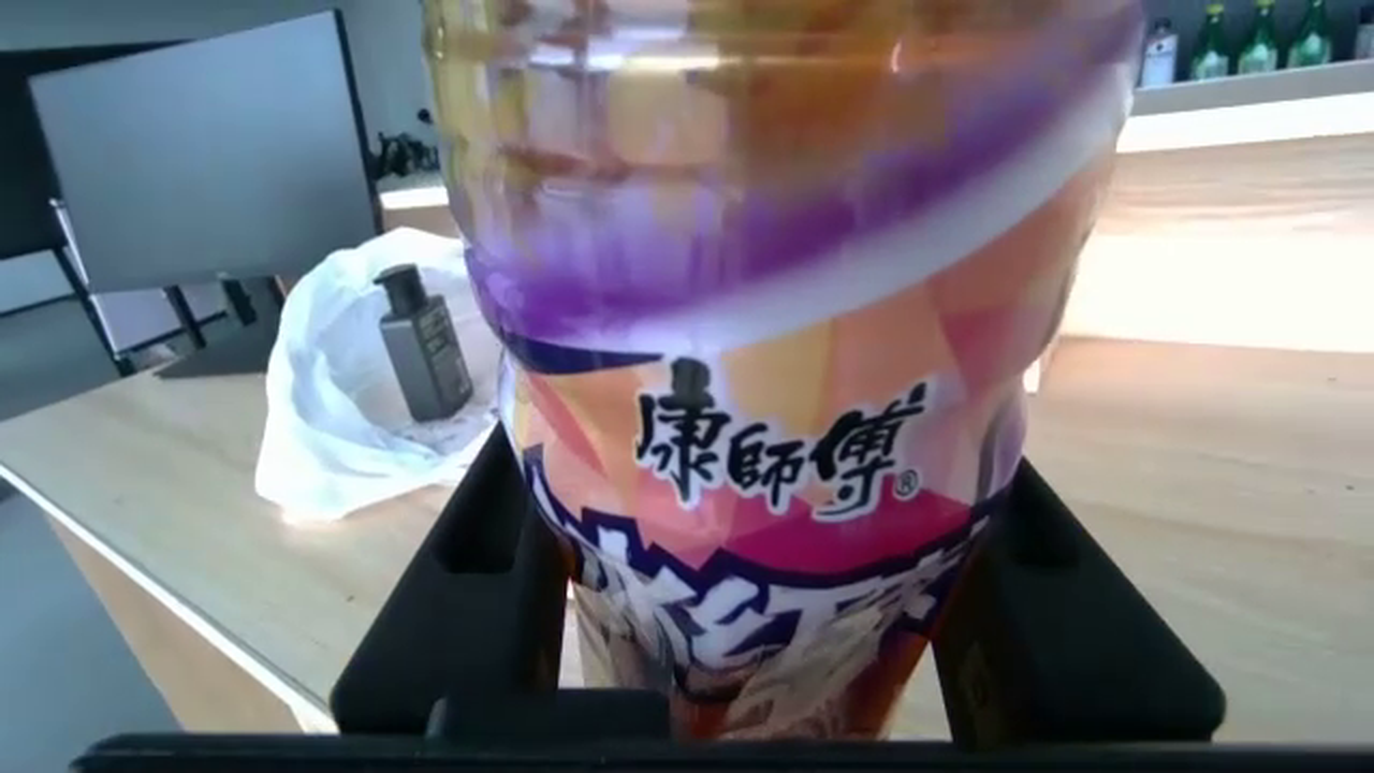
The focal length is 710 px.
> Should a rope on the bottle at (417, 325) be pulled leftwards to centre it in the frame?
No.
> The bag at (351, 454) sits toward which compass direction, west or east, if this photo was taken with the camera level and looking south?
East.
